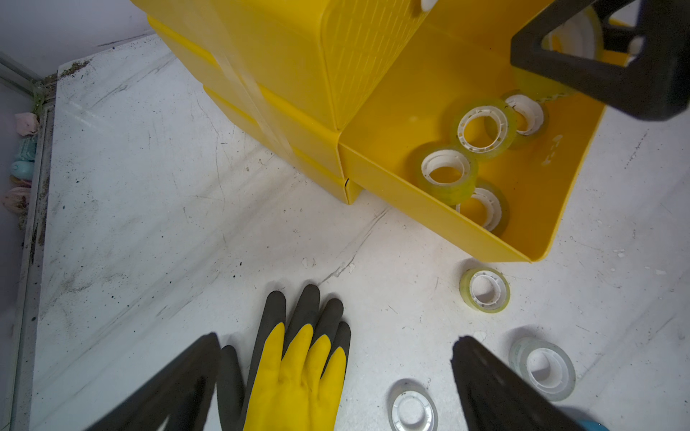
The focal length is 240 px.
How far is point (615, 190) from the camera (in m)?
0.273
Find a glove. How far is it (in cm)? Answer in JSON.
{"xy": [288, 398], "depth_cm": 23.2}
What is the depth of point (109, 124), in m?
0.371
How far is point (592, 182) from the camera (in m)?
0.277
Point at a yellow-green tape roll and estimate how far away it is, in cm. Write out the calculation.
Location: (490, 301)
Edges: (478, 309), (491, 269)
Apparent size = sqrt((491 - 478)**2 + (309 - 269)**2) = 42 px
True size ~ 4.1 cm
Distance from the camera = focal length * true size / apparent size = 240 * 4.1 / 42 = 23.4 cm
